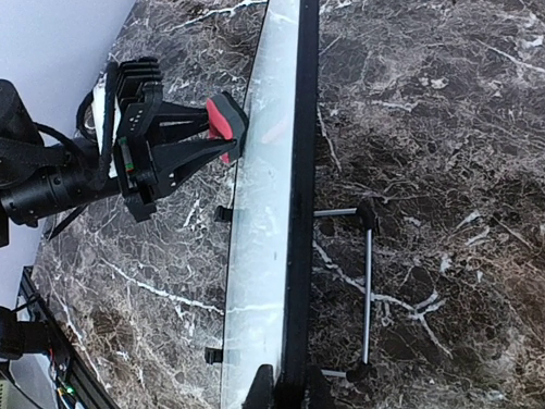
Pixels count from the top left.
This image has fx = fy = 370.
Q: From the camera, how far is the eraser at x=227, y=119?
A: It's roughly 28.7cm from the lens.
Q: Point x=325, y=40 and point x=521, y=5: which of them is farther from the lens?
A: point x=325, y=40
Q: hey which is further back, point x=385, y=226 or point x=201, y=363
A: Point x=201, y=363, it's more distant.
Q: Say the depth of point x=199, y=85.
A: Maybe 48.8cm.
